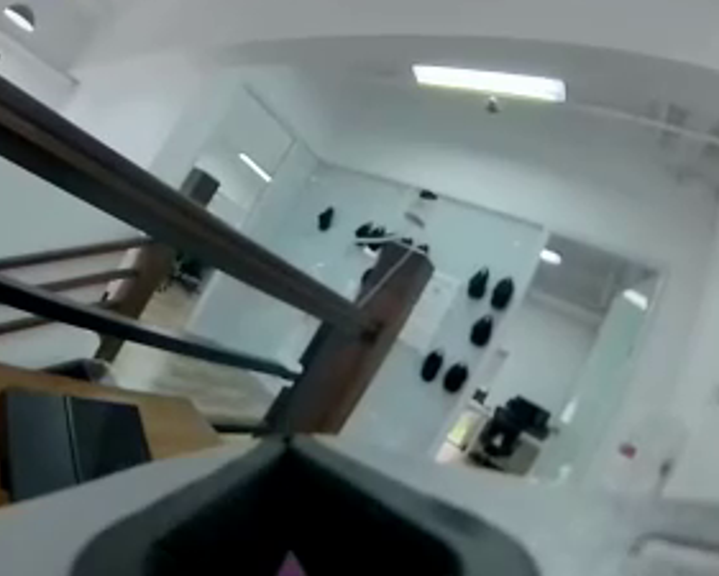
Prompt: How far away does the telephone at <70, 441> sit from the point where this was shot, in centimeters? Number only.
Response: 26.2

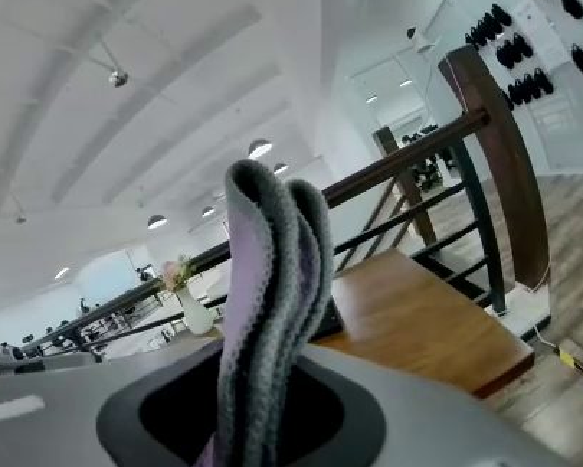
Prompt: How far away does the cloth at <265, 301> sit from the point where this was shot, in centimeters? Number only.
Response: 7.8

